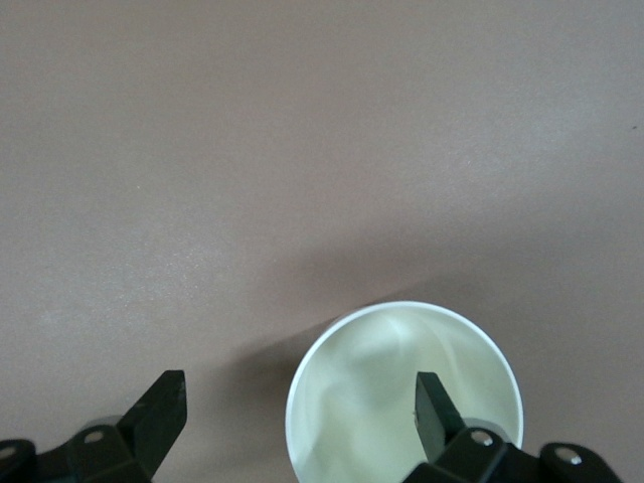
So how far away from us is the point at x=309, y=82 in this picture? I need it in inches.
8.5 inches
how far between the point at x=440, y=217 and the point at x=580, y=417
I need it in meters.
0.134 meters
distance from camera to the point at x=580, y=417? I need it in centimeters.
21.3 centimeters
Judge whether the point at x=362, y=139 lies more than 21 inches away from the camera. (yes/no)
no
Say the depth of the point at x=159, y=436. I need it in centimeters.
12.8 centimeters
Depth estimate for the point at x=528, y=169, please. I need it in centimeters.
22.2 centimeters
